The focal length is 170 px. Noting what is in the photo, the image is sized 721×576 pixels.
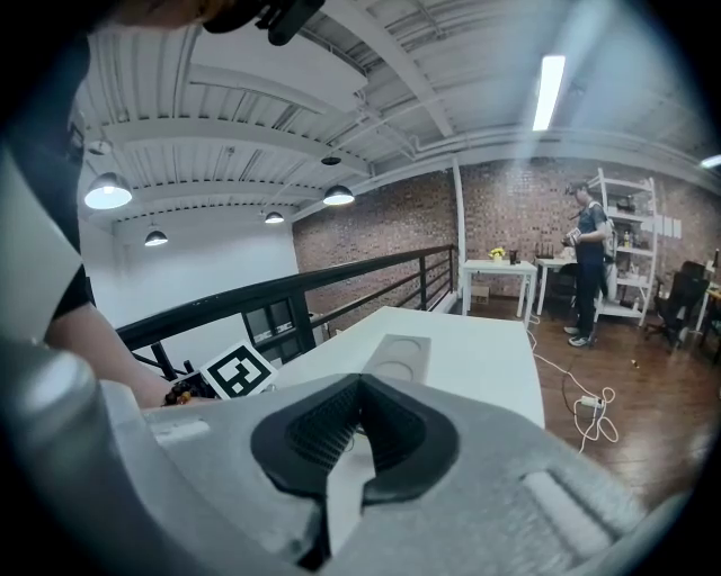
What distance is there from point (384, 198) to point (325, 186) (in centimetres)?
171.5

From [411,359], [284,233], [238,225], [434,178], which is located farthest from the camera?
[284,233]

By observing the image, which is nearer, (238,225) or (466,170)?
(466,170)

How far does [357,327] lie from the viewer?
59.8cm

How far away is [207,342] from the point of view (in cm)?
318.6

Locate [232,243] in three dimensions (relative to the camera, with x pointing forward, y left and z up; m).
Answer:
(3.682, 3.387, 1.202)

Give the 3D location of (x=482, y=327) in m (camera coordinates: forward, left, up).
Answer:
(0.480, -0.384, -0.123)

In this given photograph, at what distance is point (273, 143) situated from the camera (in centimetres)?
154.5

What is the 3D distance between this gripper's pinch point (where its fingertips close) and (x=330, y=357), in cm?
37.2

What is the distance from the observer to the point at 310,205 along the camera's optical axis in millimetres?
4241

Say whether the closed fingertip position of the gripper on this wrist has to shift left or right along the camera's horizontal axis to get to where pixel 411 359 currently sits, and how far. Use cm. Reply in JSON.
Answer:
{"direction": "right", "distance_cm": 9.9}

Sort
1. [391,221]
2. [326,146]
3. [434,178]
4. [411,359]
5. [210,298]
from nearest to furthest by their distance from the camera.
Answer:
[411,359] < [210,298] < [326,146] < [434,178] < [391,221]

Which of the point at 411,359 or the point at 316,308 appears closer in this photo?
the point at 411,359

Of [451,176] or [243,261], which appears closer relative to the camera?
[451,176]

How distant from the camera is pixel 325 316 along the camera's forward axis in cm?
72.6

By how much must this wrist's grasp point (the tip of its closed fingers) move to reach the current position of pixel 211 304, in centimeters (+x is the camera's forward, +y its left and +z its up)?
(25.4, 39.6, 1.5)

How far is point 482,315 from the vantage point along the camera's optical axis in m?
1.845

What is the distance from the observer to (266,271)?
4500mm

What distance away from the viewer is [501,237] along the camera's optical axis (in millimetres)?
2047

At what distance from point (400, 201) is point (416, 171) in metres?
0.606

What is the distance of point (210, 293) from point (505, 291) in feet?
20.155

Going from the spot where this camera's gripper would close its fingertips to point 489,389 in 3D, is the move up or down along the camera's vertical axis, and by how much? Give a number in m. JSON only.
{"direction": "down", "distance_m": 0.139}

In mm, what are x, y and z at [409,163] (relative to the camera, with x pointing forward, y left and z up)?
(2606, -818, 2282)

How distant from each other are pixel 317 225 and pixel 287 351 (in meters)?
3.790

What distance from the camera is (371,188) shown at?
10.236ft

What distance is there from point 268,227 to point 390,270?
12.028ft

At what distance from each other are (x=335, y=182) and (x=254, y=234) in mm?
2569
